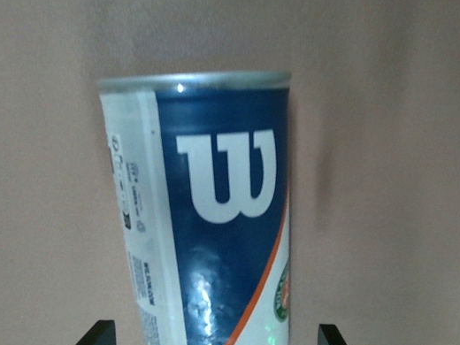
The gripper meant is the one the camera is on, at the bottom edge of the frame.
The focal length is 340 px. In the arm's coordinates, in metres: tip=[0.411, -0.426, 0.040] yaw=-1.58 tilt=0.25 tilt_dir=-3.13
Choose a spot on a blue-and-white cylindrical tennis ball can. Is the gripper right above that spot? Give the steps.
Blue-and-white cylindrical tennis ball can: at (210, 262)
Spot straight below the gripper: (217, 343)
Error right in the image ≈ 0.001 m
Error up in the image ≈ 0.055 m
Image right, in the arm's axes = (cos(yaw), sin(yaw)) = (cos(-1.58), sin(-1.58)) = (-0.009, -1.000)
Image up, in the arm's axes = (-sin(yaw), cos(yaw)) = (1.000, -0.009)
Move = error right × image right + error up × image up = 0.001 × (-0.009, -1.000) + 0.055 × (1.000, -0.009) = (0.055, -0.001) m
Target = tip + move = (0.411, -0.426) + (0.055, -0.001) = (0.466, -0.427) m
Length of the move = √(0.055² + (-0.001)²) = 0.055 m
Lined up (within 0.02 m)? 0.055 ≥ 0.02, so no
